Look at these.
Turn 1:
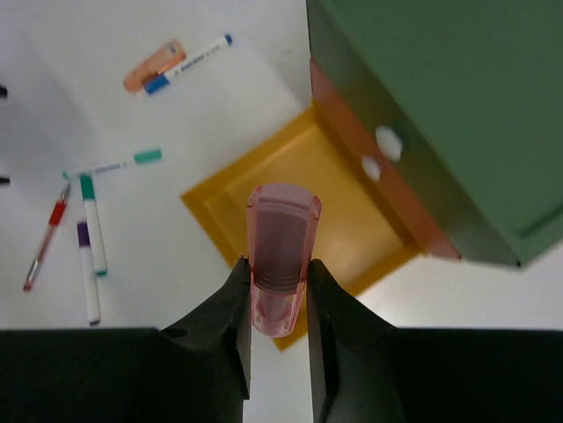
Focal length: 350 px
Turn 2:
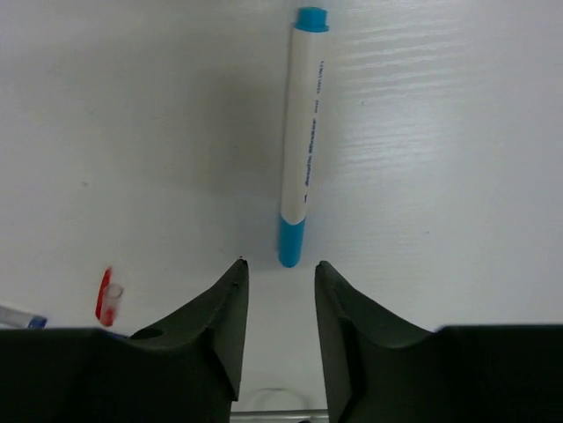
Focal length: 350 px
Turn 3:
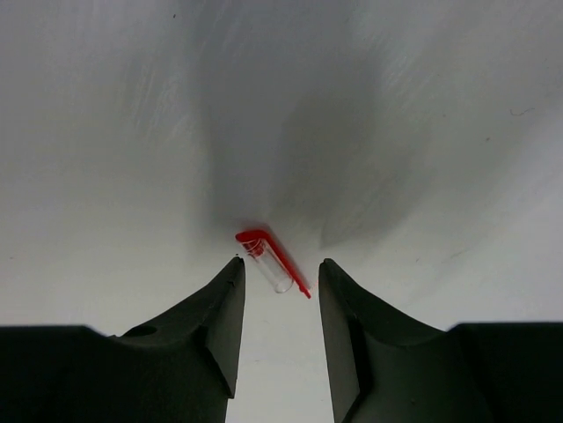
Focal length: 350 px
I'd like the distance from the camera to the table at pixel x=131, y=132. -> 0.123 m
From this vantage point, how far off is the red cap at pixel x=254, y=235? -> 0.150 m
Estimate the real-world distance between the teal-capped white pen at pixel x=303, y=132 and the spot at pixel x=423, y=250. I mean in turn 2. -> 0.097 m
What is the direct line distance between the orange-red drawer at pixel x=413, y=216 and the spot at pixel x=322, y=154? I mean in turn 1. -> 0.156 m
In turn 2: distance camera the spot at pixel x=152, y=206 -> 0.180 m
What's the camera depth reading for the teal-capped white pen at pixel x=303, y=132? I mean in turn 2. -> 0.154 m
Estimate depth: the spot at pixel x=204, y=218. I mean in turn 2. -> 0.184 m
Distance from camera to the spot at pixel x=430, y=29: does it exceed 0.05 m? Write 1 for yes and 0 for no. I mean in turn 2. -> 1
